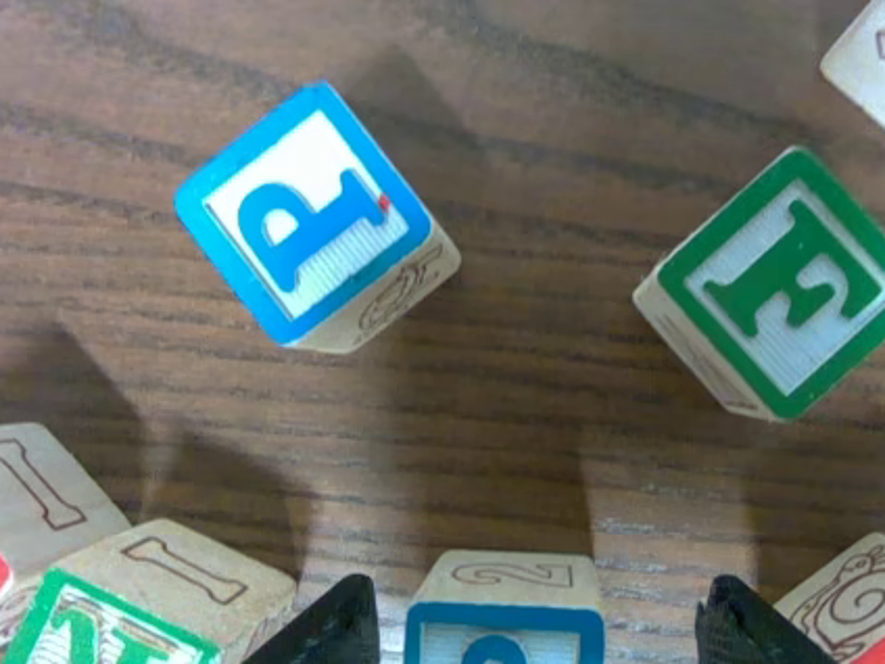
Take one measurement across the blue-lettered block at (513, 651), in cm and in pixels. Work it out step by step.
Actual span ≈ 2.9 cm
Opposite edges: (405, 651), (604, 651)
Apparent span = 604 − 405 = 199 px
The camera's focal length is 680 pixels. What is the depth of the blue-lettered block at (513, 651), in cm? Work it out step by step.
Distance = focal length × actual span ÷ apparent span = 680 × 2.9 ÷ 199 = 9.9 cm
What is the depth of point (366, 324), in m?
0.118
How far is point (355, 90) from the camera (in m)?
0.130
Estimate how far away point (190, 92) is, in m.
0.131
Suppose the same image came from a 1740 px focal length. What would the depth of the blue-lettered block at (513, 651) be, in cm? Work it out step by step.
Distance = focal length × actual span ÷ apparent span = 1740 × 2.9 ÷ 199 = 25.4 cm
